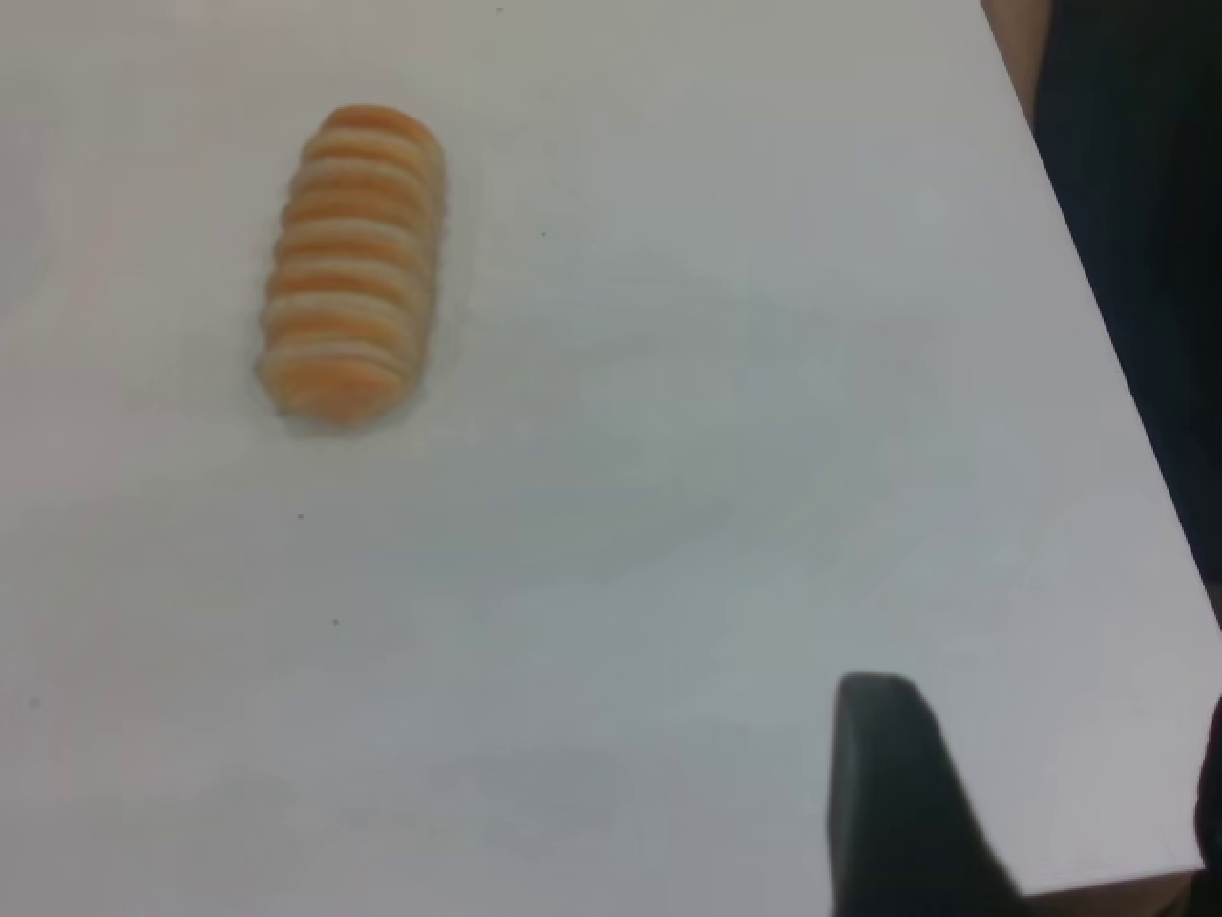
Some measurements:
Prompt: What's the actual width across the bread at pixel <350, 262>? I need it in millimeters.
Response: 64 mm

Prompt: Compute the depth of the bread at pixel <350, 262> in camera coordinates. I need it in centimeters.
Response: 44.8 cm

